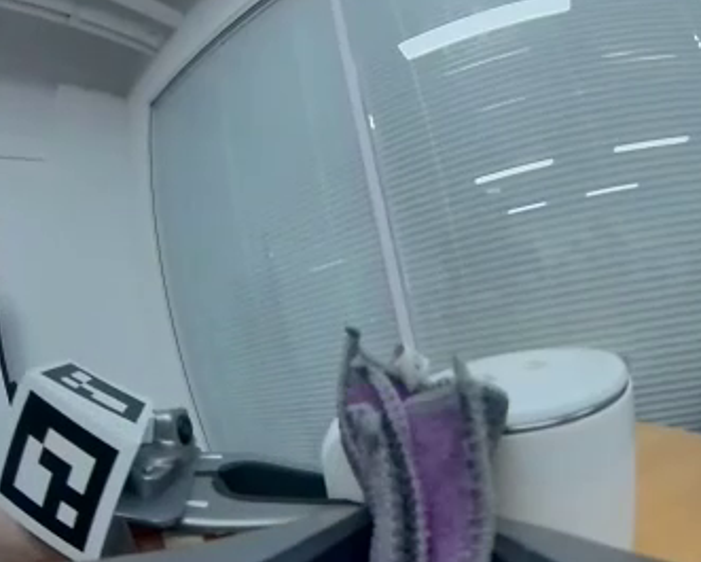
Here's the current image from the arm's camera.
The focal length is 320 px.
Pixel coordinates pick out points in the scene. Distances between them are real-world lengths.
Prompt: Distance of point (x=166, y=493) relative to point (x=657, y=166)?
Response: Around 92.4 centimeters.

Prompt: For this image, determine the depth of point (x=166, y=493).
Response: Around 12.7 centimeters.

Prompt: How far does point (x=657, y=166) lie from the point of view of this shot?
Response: Around 51.0 centimeters.

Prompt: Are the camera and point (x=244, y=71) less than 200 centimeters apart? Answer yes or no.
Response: Yes.

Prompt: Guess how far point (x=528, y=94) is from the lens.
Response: Around 66.6 centimeters.

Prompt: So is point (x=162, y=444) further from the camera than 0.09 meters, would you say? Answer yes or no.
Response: Yes.

